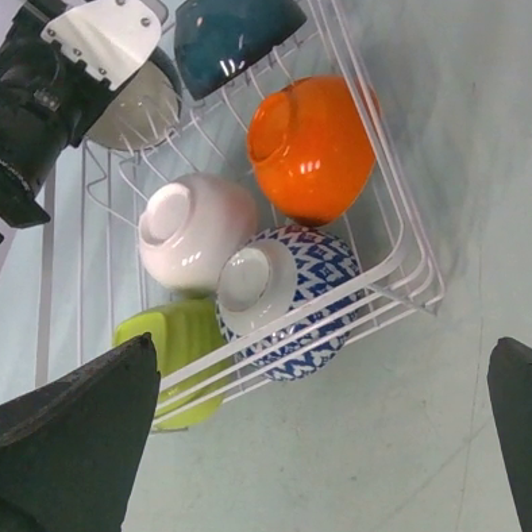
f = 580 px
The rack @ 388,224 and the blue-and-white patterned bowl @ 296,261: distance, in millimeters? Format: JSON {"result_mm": 90}
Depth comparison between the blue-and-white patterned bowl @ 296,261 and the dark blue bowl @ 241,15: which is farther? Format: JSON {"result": "dark blue bowl"}
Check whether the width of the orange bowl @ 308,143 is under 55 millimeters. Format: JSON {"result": false}
